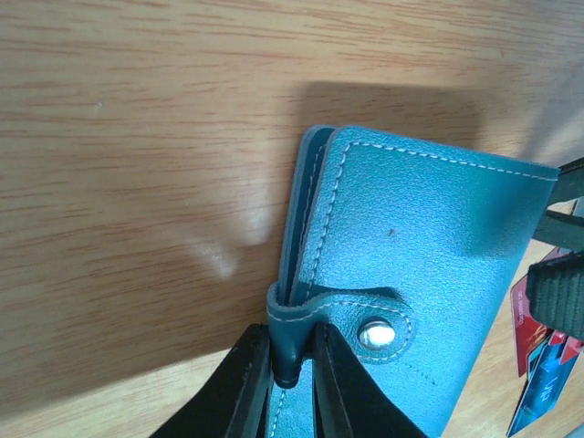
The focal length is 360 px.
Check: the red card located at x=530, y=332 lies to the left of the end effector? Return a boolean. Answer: false
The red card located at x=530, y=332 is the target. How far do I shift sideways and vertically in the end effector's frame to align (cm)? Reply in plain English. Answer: The gripper should go 13.0cm right and 6.9cm down.
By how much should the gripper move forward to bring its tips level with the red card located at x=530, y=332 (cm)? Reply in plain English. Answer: Around 7.7cm to go.
